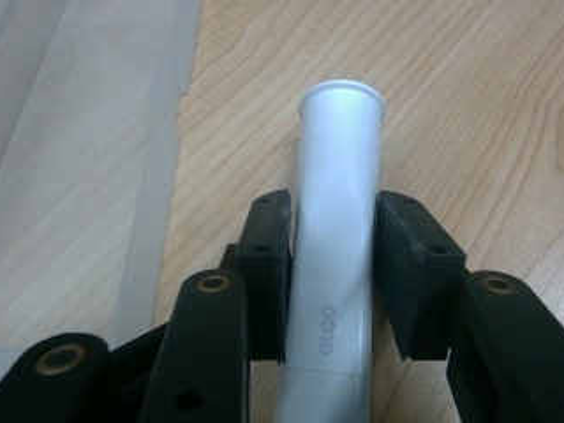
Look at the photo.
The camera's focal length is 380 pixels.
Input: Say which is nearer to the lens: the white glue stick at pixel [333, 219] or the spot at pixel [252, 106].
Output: The white glue stick at pixel [333, 219].
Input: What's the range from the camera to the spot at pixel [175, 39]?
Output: 6.5 inches.
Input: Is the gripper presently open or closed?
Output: Closed around an object
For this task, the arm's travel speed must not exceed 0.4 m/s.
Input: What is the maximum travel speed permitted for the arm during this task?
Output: The maximum permitted travel speed for the arm is 0.4 m/s.
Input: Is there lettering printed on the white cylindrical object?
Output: Yes, there is lettering printed on the white cylindrical object.
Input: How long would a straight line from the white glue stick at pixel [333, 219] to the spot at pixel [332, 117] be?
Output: 1.1 inches.
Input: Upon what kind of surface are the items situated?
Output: A light wood-grain surface
